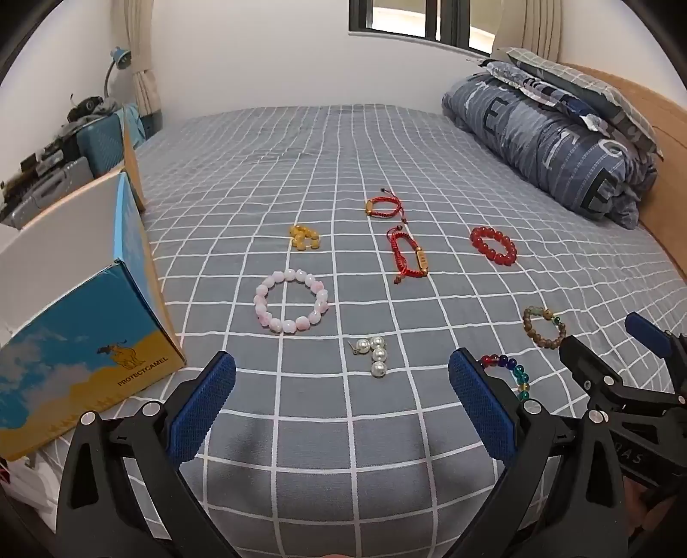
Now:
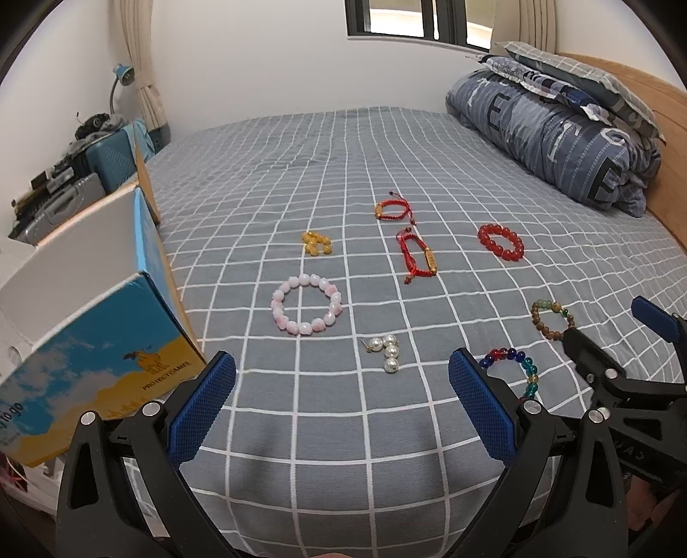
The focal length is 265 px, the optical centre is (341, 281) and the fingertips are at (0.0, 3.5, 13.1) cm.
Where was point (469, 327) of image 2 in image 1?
[461, 331]
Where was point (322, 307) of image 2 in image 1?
[307, 305]
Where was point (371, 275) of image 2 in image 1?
[360, 273]
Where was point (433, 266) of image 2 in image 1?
[425, 266]
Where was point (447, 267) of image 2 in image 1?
[438, 268]
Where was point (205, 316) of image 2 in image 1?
[185, 310]
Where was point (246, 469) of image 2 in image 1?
[224, 475]
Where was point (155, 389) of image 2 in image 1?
[131, 385]
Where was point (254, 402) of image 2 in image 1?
[233, 403]
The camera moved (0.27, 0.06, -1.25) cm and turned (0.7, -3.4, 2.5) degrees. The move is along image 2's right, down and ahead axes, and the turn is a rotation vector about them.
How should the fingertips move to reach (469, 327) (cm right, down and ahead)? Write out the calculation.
Same point in image 1: (461, 331)
Lens distortion: too large to triangulate
Depth by eye ≈ 22.7 cm
Right of the camera ≈ 12.1 cm
Down from the camera ≈ 4.3 cm
From the fingertips = (right, down, depth) − fingertips = (12.1, 4.3, 22.7) − (0.0, 3.5, 13.1) = (12.1, 0.8, 9.6) cm
Between the fingers? no
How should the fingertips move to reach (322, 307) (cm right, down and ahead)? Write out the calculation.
Same point in image 1: (307, 305)
Lens distortion: small
Without the rotation = (307, 305) rotated by (-0.7, 3.4, -2.5) degrees = (324, 309)
Disparity in x = 324 − 322 = 2 px, too small to triangulate
Depth by eye ≈ 25.6 cm
Right of the camera = (x − centre x) × depth ÷ focal length = (322 − 341) × 25.6 ÷ 265 = -1.8 cm
Down from the camera = (y − centre y) × depth ÷ focal length = (307 − 281) × 25.6 ÷ 265 = 2.5 cm
From the fingertips = (right, down, depth) − fingertips = (-1.8, 2.5, 25.6) − (0.0, 3.5, 13.1) = (-1.8, -1.0, 12.5) cm
Between the fingers? no
